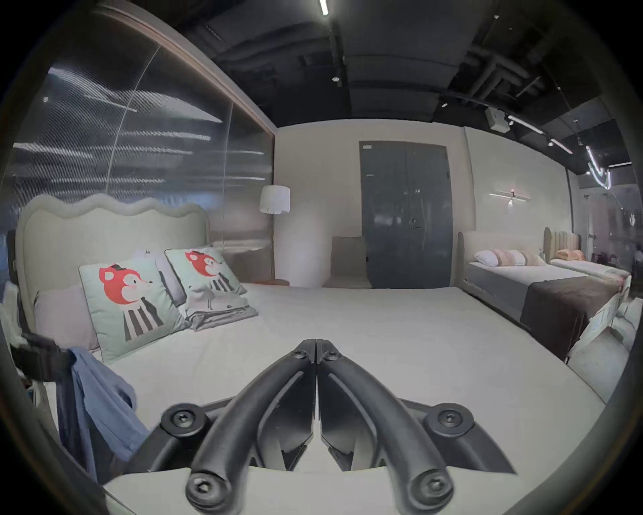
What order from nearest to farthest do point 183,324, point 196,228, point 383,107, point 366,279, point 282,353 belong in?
point 282,353, point 183,324, point 196,228, point 366,279, point 383,107

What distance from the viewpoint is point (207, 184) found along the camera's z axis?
4.885ft

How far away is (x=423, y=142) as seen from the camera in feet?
7.750

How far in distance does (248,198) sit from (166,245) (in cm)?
139.7

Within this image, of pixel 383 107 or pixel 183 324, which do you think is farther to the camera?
pixel 383 107

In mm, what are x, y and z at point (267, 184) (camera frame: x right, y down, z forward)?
(-832, -1132, 2702)

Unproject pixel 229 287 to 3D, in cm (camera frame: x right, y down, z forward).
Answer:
(-54.3, 17.0, 103.6)

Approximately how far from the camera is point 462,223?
7.919 feet

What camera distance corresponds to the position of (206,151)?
140.3 centimetres

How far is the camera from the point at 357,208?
8.885 feet

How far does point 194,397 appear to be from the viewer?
0.308 m

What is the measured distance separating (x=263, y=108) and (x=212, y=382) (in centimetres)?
404.5

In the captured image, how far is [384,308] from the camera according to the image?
892mm

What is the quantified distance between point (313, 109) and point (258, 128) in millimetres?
1068

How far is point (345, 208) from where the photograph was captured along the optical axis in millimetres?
2736

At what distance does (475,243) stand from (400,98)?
234.2 cm

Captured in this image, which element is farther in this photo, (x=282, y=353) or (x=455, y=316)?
(x=455, y=316)

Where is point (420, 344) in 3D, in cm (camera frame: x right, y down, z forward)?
(34.0, 29.2, 55.3)

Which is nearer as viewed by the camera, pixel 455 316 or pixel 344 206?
pixel 455 316

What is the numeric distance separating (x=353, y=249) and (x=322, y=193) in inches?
46.88

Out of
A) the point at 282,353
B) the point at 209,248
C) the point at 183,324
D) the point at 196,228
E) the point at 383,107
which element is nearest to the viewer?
the point at 282,353

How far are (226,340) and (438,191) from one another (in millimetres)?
3099

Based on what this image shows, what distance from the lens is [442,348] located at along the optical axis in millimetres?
500
